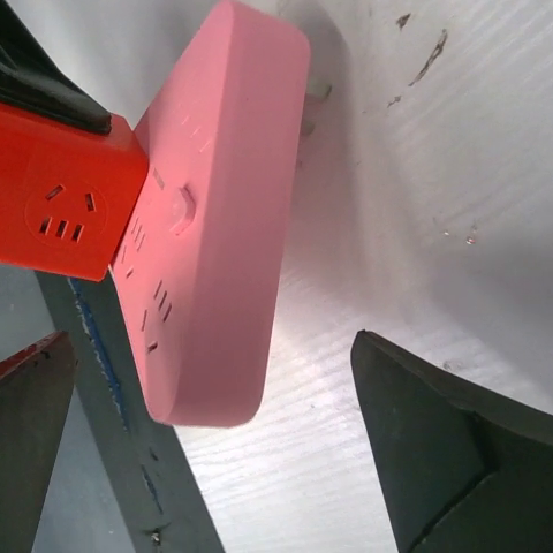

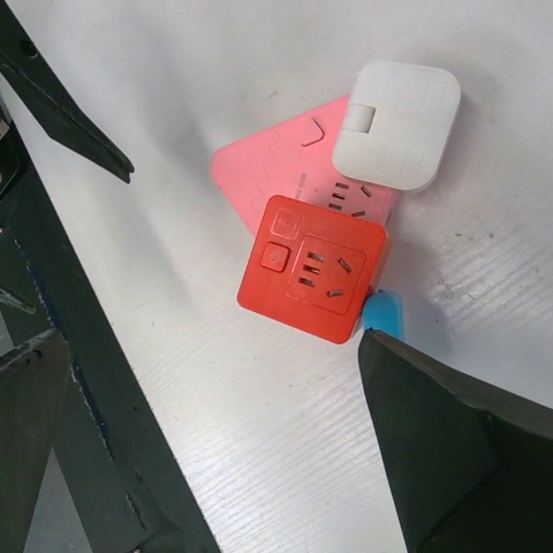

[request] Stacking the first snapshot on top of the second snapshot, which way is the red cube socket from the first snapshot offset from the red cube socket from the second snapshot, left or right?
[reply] Left
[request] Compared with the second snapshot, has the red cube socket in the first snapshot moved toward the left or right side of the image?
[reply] Left
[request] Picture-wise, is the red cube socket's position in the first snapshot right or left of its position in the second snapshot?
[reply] Left
